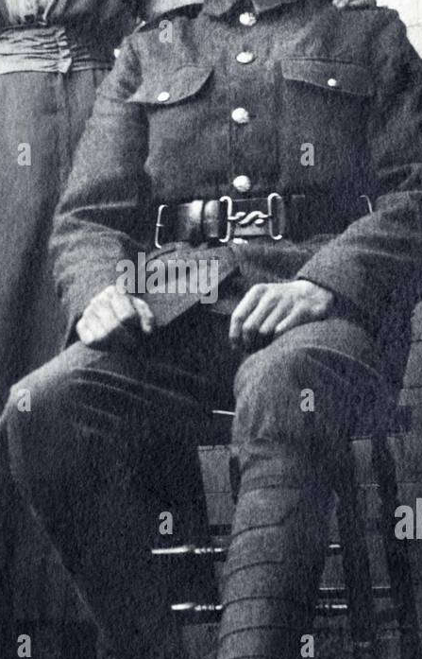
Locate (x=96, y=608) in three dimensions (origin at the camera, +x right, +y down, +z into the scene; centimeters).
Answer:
(-23, 56, 314)

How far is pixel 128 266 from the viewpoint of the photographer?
3.19m

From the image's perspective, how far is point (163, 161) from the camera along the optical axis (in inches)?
128

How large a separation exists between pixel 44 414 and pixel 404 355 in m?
0.73

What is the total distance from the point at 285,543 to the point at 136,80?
1061 millimetres

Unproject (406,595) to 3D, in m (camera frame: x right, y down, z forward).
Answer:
(0.38, 0.52, 3.06)

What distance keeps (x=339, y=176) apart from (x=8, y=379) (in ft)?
2.64

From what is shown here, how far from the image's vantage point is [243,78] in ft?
10.7

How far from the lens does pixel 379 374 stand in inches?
122

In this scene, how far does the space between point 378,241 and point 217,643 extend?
0.85m

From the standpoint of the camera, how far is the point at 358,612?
2974 millimetres

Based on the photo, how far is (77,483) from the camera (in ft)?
10.2

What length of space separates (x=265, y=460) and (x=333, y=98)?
30.4 inches

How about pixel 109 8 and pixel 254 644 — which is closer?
pixel 254 644

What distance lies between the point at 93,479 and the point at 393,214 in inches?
31.5

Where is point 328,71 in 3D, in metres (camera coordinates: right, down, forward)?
(0.24, -0.53, 3.21)

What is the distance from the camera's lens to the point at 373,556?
313 cm

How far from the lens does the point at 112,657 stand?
10.3 feet

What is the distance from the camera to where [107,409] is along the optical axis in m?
3.11
